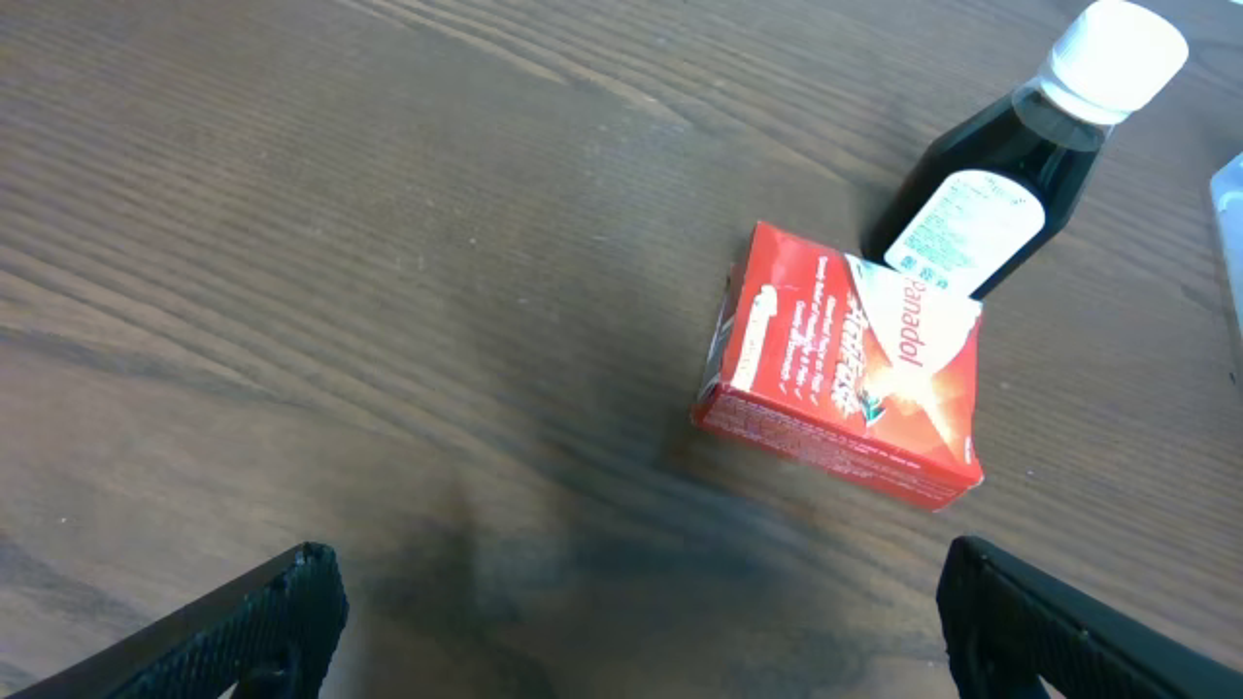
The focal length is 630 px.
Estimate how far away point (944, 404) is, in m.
0.20
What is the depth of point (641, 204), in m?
0.26
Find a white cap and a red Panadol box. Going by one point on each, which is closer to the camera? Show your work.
White cap: at (1115, 59), depth ≈ 17.4 cm
Red Panadol box: at (839, 381), depth ≈ 19.4 cm
Compare the depths: 17.4 < 19.4
Closer: white cap
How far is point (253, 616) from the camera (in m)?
0.08
